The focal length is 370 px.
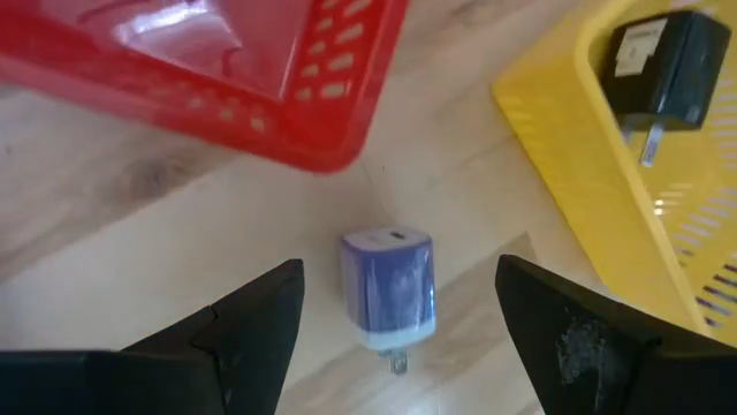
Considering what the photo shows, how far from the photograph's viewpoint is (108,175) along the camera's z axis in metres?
0.116

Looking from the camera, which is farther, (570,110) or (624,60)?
(624,60)

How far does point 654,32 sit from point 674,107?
30 millimetres

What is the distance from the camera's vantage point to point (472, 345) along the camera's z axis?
17.6cm

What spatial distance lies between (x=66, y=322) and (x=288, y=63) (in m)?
0.111

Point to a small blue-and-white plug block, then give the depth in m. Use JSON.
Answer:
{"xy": [389, 286], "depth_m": 0.125}

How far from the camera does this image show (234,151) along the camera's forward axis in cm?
12.6

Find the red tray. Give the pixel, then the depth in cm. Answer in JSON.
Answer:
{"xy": [230, 69], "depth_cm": 11.8}

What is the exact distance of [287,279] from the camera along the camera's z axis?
8.9 centimetres

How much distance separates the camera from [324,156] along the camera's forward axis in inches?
3.09

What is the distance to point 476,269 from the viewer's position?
16.8 centimetres

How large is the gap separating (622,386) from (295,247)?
0.106 meters

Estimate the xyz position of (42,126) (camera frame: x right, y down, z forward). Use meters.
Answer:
(-0.096, -0.025, 0.108)

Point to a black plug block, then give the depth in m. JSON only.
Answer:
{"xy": [667, 69], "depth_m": 0.139}

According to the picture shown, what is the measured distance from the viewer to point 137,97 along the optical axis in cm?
6.5

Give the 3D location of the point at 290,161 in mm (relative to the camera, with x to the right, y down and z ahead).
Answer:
(-17, -10, 78)

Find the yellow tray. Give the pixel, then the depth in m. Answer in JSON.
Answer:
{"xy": [599, 173], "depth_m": 0.124}

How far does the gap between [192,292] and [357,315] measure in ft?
0.192

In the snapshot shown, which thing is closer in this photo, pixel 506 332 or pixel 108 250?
pixel 108 250

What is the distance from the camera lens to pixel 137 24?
109mm

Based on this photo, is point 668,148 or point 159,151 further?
point 668,148
